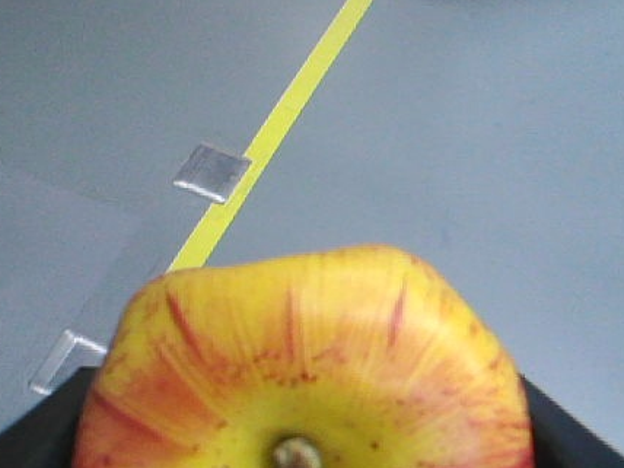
range to point [314, 9] = 1.6m
more distant of point [604, 0] / point [554, 331] = Point [604, 0]
point [578, 257]/point [0, 59] farther from lens = Point [0, 59]
measured depth of point [153, 104] = 1.5m
